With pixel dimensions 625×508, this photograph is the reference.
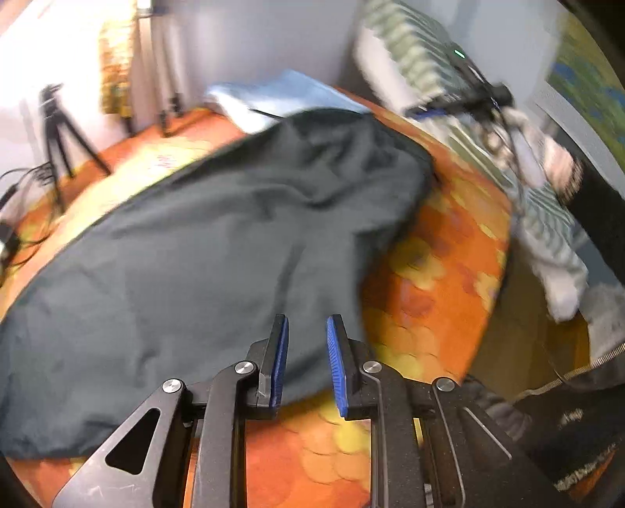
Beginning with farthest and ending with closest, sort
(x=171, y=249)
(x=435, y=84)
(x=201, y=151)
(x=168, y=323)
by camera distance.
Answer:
1. (x=435, y=84)
2. (x=201, y=151)
3. (x=171, y=249)
4. (x=168, y=323)

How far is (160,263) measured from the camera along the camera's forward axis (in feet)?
0.626

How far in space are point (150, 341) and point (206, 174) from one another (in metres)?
0.193

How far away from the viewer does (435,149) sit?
0.451 m

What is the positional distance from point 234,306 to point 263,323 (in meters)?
0.027

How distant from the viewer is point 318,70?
539mm

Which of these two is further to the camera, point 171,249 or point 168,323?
point 171,249

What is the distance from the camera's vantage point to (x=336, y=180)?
267 millimetres

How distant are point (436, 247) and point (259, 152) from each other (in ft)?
0.818

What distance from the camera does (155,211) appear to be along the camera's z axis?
8.80 inches

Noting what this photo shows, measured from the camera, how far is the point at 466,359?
19.5 cm

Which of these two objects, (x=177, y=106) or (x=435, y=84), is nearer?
(x=177, y=106)

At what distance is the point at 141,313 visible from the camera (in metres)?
0.164

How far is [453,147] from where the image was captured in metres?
0.512

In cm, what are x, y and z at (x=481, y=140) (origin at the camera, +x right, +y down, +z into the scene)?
(45.3, -30.9, 45.2)

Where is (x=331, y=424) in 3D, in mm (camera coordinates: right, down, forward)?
(18, 127, 152)

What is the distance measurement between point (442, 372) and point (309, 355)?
13.5cm
